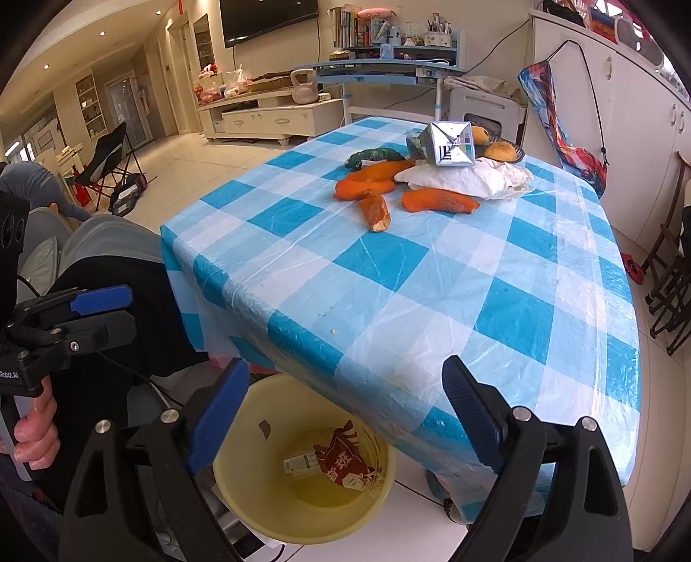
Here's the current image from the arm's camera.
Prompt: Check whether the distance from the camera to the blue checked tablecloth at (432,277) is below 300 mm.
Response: yes

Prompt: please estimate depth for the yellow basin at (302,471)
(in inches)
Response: roughly 14.8 in

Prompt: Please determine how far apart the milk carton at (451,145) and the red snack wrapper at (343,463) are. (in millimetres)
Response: roughly 465 mm

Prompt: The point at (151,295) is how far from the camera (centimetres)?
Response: roughly 27.1 cm

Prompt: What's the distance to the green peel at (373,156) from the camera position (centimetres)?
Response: roughly 27.0 cm

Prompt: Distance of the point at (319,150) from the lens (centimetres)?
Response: roughly 36.1 cm

